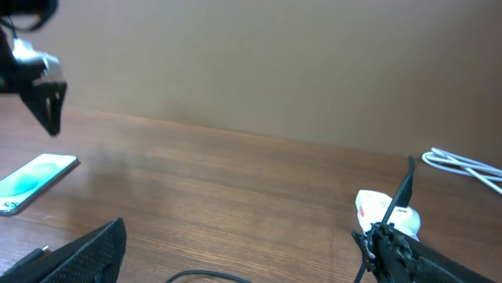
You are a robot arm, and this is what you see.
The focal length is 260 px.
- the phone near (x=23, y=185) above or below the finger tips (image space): Above.
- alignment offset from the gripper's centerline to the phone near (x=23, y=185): Left: 34.4 cm, down: 14.9 cm.
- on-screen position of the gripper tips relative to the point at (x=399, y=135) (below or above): Below.
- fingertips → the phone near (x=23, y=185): 44.9 cm.
